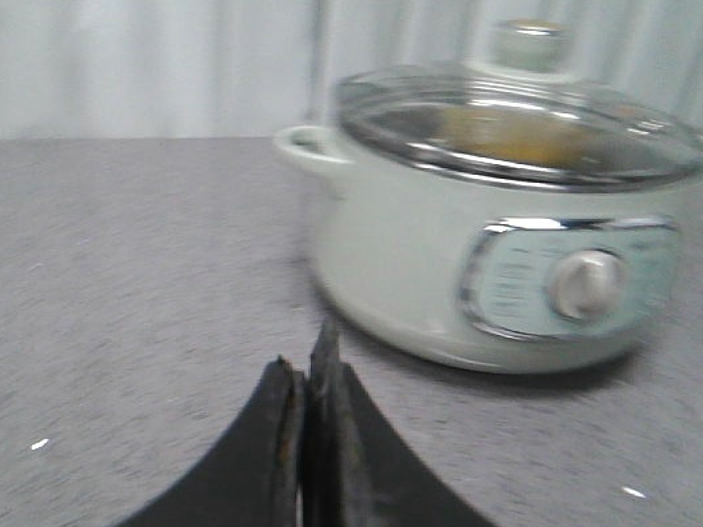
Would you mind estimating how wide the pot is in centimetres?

~24.4 cm

